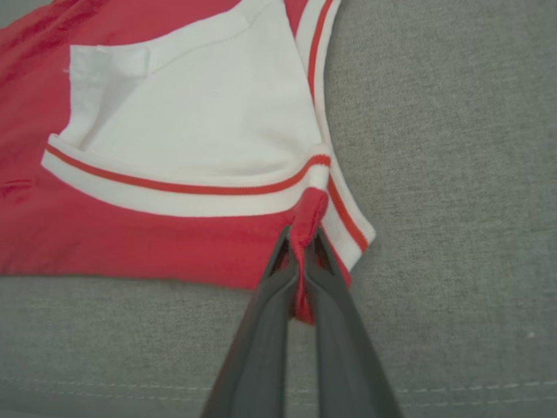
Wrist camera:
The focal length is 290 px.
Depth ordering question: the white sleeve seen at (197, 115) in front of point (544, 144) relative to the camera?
no

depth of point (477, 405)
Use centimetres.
9.7

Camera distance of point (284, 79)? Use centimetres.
13.8

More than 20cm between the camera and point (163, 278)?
no

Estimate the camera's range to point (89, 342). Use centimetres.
14.4

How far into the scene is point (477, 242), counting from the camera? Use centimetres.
10.4

